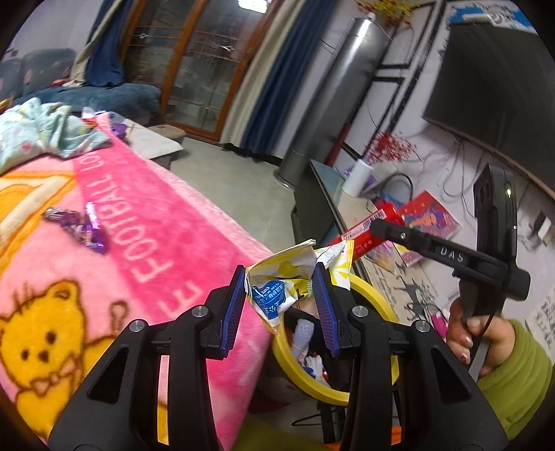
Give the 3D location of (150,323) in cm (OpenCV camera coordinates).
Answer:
(-12.0, 9.7, 16.0)

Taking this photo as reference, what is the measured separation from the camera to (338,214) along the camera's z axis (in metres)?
0.86

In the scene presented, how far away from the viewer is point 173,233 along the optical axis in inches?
10.43

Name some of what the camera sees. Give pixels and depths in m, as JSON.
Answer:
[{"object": "yellow bin", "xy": [375, 295], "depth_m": 0.400}, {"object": "pink blanket", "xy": [167, 222], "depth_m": 0.274}, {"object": "tube", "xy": [368, 226], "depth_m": 0.213}, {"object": "crumpled yellow snack wrapper", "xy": [278, 281], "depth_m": 0.114}]

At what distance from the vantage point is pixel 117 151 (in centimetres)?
35.7

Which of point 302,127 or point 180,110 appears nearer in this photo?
point 302,127

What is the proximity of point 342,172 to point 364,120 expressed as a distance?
0.66 meters

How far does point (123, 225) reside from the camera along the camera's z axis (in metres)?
0.23

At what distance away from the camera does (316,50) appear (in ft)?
5.14

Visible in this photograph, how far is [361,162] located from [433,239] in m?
1.00

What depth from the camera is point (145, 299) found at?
6.91 inches

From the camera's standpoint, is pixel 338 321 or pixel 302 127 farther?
pixel 302 127

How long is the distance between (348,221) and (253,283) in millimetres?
776

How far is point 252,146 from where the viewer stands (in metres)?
2.01

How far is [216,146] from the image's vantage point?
211.9cm

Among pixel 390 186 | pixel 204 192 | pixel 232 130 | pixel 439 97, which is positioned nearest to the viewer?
pixel 439 97

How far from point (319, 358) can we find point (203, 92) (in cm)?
252.8

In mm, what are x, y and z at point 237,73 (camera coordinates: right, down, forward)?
(-414, -1544, 1825)
